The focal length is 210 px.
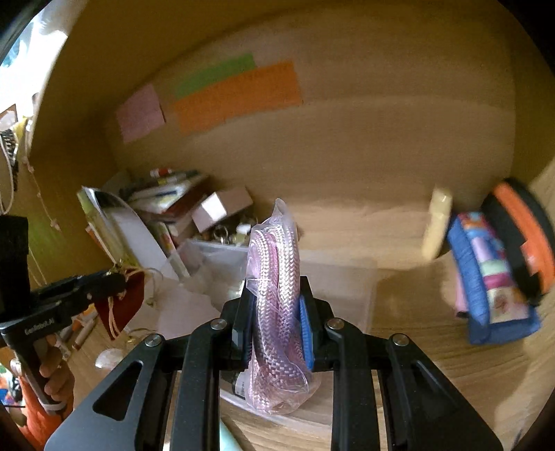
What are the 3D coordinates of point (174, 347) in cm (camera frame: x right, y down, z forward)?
(-3.9, 4.5, 6.8)

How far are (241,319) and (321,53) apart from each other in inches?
10.74

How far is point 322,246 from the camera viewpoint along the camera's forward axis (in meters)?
0.353

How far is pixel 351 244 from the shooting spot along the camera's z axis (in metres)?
0.326

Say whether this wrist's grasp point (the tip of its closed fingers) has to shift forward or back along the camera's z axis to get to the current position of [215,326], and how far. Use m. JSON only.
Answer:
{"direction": "back", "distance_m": 0.054}

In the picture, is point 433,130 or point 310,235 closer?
point 433,130

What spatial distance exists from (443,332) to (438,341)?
0.042ft

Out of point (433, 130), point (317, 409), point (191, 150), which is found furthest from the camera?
point (191, 150)

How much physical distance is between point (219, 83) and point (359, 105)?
19.0cm

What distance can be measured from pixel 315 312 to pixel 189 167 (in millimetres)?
348

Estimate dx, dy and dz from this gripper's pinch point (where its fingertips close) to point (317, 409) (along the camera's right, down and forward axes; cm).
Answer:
(4.0, 13.2, 1.8)

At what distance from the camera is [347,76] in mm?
192

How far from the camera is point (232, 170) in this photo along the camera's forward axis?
32.9 centimetres

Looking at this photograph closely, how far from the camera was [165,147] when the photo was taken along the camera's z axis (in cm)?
34.0

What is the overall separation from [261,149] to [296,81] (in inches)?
4.32

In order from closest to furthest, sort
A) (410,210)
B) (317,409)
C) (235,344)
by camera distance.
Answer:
1. (235,344)
2. (317,409)
3. (410,210)

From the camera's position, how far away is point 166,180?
0.323m

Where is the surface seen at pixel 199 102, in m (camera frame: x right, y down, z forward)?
(-0.113, -0.195, 0.270)

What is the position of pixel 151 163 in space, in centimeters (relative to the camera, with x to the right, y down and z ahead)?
(-25.2, -13.8, 37.4)

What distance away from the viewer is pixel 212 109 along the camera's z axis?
0.272 meters

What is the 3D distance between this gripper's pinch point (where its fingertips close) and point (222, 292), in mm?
199

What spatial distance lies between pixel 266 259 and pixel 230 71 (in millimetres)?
265

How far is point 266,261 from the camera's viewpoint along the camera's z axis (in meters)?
0.106

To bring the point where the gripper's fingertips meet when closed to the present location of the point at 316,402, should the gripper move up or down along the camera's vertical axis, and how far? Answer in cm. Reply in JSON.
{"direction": "down", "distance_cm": 12.8}

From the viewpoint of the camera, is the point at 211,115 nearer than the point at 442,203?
No

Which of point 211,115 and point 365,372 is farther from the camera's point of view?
point 211,115

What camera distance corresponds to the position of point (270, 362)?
8.2cm
